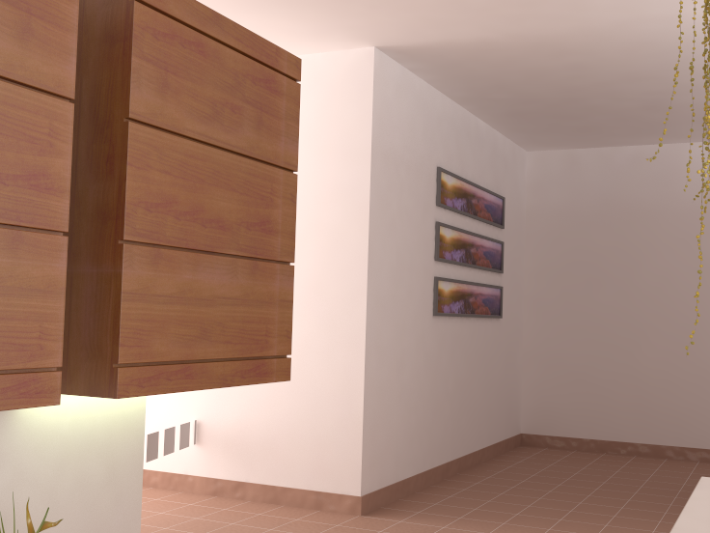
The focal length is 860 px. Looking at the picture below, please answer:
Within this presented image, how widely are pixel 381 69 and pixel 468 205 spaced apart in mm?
1541

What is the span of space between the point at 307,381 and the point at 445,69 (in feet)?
6.46

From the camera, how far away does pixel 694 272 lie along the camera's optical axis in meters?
6.60

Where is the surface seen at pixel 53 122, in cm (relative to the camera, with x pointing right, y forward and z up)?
(-75, 217, 36)

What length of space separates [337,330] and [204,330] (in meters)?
1.95

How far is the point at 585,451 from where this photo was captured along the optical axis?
270 inches

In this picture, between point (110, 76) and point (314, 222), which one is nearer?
point (110, 76)

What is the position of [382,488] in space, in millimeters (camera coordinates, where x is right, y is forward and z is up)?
(153, 4720, -1226)

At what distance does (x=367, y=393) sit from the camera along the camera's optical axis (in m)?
4.55

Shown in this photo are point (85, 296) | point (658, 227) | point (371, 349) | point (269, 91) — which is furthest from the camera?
point (658, 227)

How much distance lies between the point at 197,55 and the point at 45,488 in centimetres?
139

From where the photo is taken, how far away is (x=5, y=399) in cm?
204

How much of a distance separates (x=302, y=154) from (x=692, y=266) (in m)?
3.51

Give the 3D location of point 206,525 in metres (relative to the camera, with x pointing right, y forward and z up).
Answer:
(-0.72, 4.21, -1.27)

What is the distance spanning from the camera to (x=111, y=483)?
9.40 ft

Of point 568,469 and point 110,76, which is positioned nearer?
point 110,76

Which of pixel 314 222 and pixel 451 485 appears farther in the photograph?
pixel 451 485

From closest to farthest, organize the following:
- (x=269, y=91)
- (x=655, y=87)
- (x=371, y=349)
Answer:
(x=269, y=91), (x=371, y=349), (x=655, y=87)

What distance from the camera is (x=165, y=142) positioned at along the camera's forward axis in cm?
254

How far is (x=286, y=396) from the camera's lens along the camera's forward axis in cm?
474

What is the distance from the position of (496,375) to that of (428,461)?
1422 millimetres

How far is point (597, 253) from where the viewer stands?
22.8 feet

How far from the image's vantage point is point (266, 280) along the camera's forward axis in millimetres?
3019
